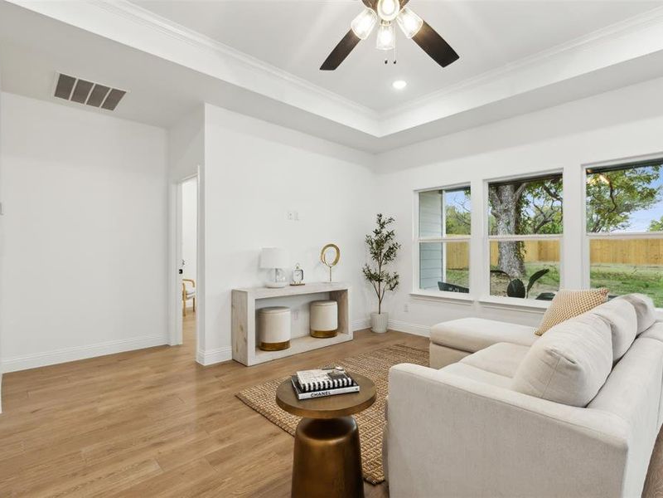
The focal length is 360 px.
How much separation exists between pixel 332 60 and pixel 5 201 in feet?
11.4

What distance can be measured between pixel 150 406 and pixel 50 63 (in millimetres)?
2944

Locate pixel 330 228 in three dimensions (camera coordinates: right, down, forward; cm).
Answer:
(-1, -28, 508)

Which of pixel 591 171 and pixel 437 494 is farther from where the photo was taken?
pixel 591 171

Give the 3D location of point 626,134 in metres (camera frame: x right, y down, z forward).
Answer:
(2.79, -1.07, 3.31)

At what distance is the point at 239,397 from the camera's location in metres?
2.95

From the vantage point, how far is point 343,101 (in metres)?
4.40

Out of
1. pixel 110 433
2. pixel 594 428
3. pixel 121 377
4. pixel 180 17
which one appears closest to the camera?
pixel 594 428

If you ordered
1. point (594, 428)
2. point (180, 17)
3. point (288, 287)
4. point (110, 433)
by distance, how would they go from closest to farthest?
1. point (594, 428)
2. point (110, 433)
3. point (180, 17)
4. point (288, 287)

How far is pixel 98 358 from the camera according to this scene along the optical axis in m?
4.08

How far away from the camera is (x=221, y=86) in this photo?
11.5 ft

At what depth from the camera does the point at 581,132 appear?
3.59 meters

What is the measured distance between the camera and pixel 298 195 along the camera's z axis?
471 cm

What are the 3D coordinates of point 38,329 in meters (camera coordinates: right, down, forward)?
(-2.98, 0.82, 3.84)

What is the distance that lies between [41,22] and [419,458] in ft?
11.7

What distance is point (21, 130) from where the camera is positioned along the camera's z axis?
3791 millimetres

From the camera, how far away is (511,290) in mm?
4261

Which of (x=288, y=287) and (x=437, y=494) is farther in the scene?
(x=288, y=287)

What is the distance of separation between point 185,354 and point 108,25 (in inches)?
126

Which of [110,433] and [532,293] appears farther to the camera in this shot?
[532,293]

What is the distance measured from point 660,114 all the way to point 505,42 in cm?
153

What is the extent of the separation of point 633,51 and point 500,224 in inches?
80.2

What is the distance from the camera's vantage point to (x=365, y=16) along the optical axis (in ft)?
7.17
